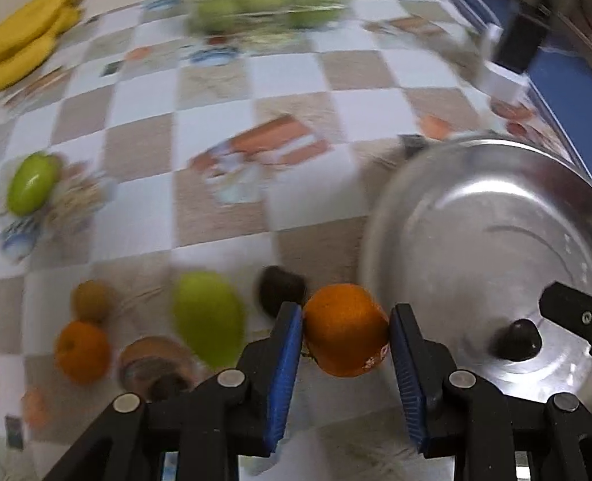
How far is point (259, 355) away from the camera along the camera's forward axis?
0.090m

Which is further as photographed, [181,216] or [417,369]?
[181,216]

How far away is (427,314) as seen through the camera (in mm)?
201

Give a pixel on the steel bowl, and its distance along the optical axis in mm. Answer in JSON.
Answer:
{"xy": [451, 183], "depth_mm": 230}

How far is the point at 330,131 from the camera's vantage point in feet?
0.858

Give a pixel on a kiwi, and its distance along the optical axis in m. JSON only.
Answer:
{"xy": [92, 301], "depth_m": 0.188}

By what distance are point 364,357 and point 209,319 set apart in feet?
0.285

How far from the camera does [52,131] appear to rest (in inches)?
10.60

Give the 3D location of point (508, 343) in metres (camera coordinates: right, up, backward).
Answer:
(0.127, -0.066, -0.181)

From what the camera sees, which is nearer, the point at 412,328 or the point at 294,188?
the point at 412,328

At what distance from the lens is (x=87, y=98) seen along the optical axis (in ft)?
0.935

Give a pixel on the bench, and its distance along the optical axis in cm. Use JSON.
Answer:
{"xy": [312, 90], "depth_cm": 28.2}

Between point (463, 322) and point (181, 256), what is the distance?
184 millimetres

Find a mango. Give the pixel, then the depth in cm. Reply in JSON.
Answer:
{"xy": [210, 316], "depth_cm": 16.9}

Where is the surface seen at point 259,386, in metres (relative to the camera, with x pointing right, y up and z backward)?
(-0.009, -0.034, -0.077)

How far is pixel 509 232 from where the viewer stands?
0.736 feet

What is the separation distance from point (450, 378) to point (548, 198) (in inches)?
9.38

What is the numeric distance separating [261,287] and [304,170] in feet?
0.315

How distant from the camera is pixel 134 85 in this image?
0.288 m

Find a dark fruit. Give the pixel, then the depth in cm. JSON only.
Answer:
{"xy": [517, 341], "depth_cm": 17.5}

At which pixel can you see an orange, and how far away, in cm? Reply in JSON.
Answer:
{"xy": [344, 327], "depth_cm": 11.3}

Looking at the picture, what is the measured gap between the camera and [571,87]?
30.8cm
